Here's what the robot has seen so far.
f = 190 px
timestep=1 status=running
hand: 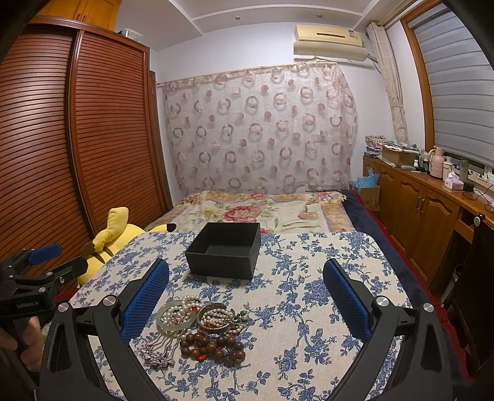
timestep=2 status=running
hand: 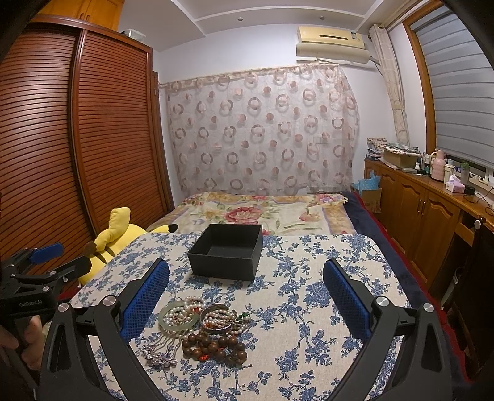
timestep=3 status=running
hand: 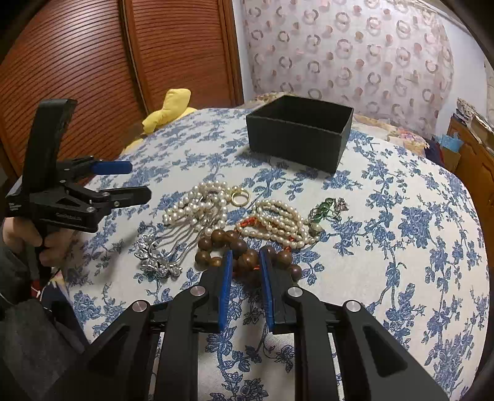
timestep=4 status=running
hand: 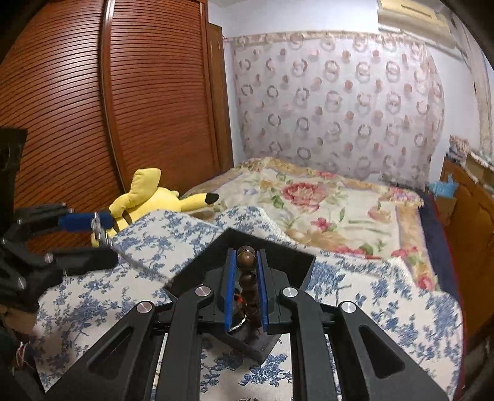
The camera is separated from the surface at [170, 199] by 0.69 meters.
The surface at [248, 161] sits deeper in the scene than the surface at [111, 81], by 0.85 meters.
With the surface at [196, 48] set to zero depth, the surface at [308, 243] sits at -0.20 meters.
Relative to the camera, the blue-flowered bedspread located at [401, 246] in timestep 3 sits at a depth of 0.14 meters.
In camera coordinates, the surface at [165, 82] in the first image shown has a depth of 1.93 meters.
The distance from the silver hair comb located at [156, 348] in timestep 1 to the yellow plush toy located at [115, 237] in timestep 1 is 0.62 meters.
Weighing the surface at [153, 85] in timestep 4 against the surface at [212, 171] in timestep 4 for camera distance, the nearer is the surface at [153, 85] in timestep 4.
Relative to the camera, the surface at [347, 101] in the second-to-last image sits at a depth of 1.58 meters.
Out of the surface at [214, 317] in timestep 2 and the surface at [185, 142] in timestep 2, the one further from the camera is the surface at [185, 142] in timestep 2.
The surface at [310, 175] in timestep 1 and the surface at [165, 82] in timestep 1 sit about 2.24 meters from each other.
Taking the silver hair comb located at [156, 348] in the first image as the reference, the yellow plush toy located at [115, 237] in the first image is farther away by 0.45 meters.
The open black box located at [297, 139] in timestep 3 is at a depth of 0.21 meters.
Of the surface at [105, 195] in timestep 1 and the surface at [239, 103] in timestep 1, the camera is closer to the surface at [105, 195] in timestep 1.
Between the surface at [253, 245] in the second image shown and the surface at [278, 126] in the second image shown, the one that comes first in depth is the surface at [253, 245] in the second image shown.
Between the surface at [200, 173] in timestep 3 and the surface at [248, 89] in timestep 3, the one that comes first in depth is the surface at [200, 173] in timestep 3.
